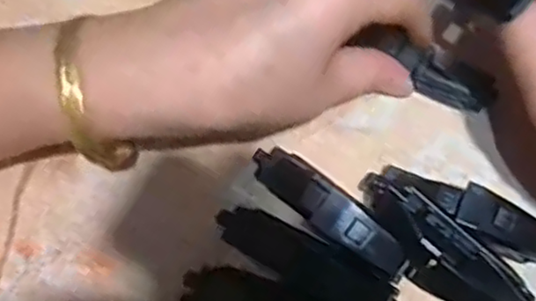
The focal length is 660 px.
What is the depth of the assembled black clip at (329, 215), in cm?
27.4
